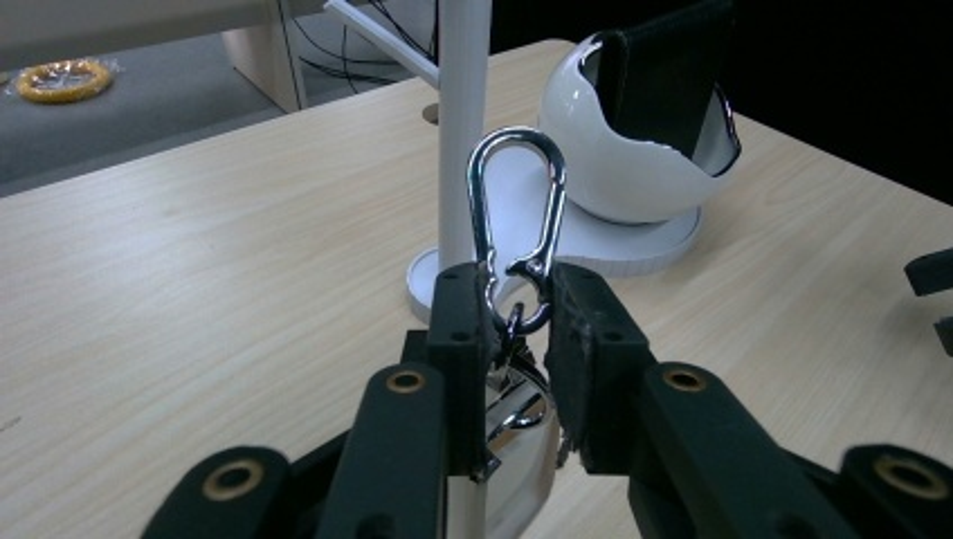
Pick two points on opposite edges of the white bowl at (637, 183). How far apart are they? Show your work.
Actual size ≈ 12.1 cm
Edges: (543, 104), (725, 182)
Size in pixels = √((725 - 543)² + (182 - 104)²) = 198 px
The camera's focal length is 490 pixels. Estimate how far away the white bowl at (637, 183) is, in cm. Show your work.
Depth = focal length · actual size / size in pixels = 490 · 12.1 / 198 = 29.9 cm
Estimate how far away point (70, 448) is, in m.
0.22
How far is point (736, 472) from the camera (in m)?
0.05
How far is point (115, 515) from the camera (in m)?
0.20
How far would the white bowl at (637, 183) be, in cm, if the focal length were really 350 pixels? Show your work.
Depth = focal length · actual size / size in pixels = 350 · 12.1 / 198 = 21.4 cm
